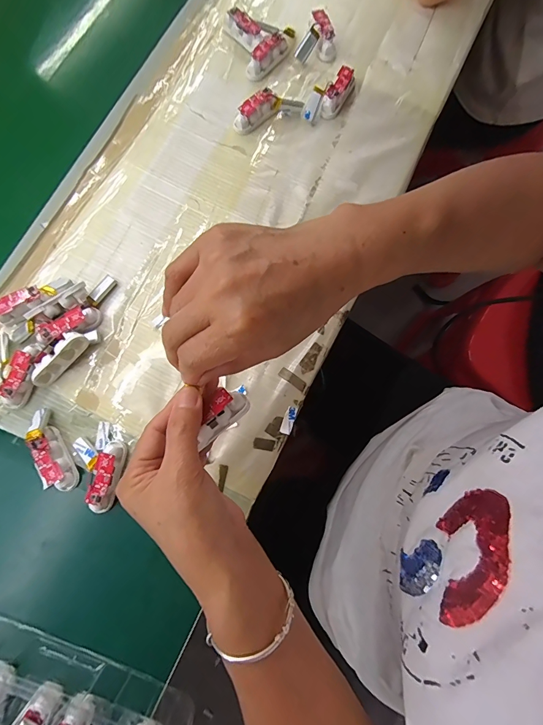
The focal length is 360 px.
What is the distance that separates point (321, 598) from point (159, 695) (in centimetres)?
18.6

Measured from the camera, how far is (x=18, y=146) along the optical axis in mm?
508

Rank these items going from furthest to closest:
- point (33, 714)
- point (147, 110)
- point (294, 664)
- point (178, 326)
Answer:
point (147, 110)
point (33, 714)
point (294, 664)
point (178, 326)

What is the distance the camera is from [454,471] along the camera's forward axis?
0.293 m

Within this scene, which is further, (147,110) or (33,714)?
(147,110)

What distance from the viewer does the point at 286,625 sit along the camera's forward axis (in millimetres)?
235

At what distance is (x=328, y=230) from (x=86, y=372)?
0.272 meters

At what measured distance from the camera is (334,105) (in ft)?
1.326

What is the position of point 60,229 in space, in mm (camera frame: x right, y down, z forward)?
(-225, -142, 381)

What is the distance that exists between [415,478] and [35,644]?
36.9 centimetres

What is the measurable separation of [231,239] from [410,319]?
2.577 ft

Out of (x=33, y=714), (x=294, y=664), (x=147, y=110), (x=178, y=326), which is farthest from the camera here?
(x=147, y=110)

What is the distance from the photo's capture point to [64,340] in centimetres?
33.8

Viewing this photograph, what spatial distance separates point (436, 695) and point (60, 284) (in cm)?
43.9

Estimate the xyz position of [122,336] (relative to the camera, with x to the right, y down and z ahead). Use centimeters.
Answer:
(-15.1, -2.6, 36.1)

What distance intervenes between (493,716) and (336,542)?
0.233 m

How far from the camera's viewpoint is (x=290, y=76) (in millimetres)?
427

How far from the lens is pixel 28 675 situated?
0.297m

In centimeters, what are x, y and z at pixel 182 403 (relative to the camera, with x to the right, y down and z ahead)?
(-6.1, 2.8, 24.3)

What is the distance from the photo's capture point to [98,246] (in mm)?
379

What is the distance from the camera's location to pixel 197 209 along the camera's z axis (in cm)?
38.9

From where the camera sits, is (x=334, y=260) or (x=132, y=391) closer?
(x=334, y=260)

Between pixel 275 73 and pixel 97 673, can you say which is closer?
pixel 97 673
